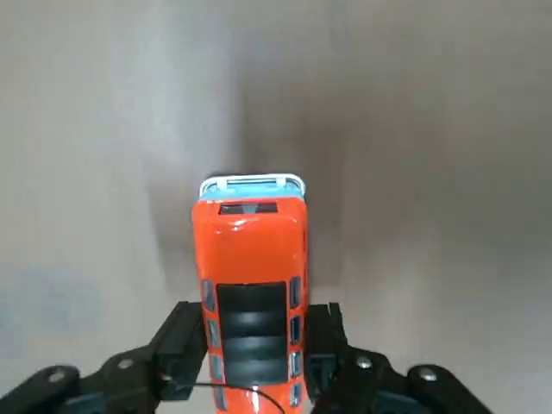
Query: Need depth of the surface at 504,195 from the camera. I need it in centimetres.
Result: 17.8 centimetres
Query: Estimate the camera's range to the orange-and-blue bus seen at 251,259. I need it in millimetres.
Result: 125 millimetres
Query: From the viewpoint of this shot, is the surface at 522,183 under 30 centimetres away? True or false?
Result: true
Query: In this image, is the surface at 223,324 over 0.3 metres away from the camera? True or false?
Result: false
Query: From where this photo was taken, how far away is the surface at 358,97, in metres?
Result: 0.159 metres
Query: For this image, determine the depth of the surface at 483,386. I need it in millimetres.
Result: 217 millimetres
